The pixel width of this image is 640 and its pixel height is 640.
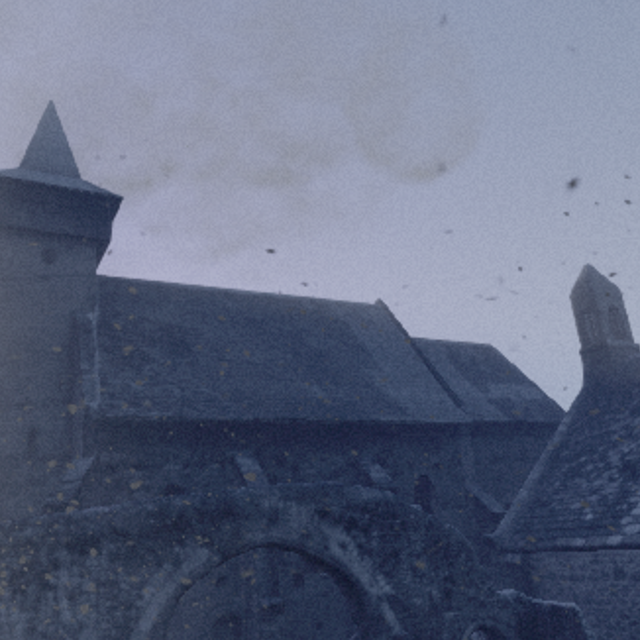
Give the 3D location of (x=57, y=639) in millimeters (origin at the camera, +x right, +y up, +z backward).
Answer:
(-4834, -5896, -11491)

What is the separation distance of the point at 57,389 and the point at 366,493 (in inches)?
400

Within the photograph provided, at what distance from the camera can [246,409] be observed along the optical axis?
19077 millimetres

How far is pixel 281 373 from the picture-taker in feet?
70.2

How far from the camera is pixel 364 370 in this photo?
923 inches

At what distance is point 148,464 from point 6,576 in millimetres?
5831

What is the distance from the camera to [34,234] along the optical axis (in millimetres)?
20431

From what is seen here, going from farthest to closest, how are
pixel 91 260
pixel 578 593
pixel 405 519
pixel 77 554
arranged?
1. pixel 91 260
2. pixel 578 593
3. pixel 405 519
4. pixel 77 554

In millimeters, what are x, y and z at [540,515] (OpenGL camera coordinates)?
(6932, -6188, -19702)

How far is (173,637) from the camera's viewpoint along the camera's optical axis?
52.5 feet

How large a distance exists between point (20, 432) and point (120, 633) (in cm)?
832

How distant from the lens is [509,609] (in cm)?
1550

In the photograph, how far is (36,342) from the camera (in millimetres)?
19251

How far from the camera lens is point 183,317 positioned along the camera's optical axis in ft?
73.3

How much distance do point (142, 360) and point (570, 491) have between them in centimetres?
1395

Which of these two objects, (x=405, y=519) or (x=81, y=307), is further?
(x=81, y=307)

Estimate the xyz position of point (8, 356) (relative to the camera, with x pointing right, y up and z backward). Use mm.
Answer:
(-9311, -1125, -18746)

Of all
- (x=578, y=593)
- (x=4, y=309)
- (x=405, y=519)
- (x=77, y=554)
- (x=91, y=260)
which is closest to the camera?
(x=77, y=554)

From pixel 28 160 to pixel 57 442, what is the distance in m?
10.2

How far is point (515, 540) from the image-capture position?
1955cm

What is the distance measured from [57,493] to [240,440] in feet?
17.4

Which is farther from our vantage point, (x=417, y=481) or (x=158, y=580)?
(x=417, y=481)

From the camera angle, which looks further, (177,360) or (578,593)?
(177,360)
